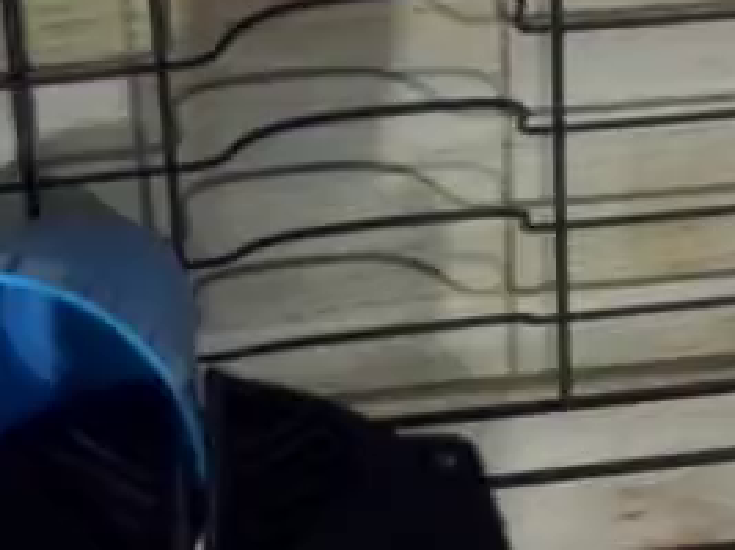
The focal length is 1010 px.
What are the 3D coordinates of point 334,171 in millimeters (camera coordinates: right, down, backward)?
(-10, -30, -300)

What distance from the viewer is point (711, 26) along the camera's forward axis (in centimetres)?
32.1

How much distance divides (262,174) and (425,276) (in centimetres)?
5.9

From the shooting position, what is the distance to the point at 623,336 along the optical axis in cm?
33.3

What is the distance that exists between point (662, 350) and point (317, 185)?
123 mm

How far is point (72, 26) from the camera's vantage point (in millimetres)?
273

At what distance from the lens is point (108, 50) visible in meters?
0.277

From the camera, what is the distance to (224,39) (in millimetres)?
269

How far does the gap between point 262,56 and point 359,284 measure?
0.074 metres

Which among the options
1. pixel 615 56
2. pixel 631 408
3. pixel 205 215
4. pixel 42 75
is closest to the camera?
pixel 42 75

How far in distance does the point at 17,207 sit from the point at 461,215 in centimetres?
13.1

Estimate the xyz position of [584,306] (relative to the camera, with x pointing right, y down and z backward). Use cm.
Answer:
(6.5, 1.0, -32.8)

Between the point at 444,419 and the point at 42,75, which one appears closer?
the point at 42,75

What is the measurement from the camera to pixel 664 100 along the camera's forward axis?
12.65 inches

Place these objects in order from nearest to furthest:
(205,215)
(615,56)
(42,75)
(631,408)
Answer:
(42,75) < (205,215) < (615,56) < (631,408)

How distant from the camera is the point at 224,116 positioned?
289mm

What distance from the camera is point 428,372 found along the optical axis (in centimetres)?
31.9

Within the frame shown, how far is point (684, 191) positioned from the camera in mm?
328

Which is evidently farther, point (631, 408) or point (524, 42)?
point (631, 408)

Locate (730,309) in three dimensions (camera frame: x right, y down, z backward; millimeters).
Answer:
(111, 11, -340)

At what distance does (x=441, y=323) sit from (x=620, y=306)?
5.7cm

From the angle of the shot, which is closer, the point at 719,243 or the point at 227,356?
the point at 227,356

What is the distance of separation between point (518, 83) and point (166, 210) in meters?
0.109
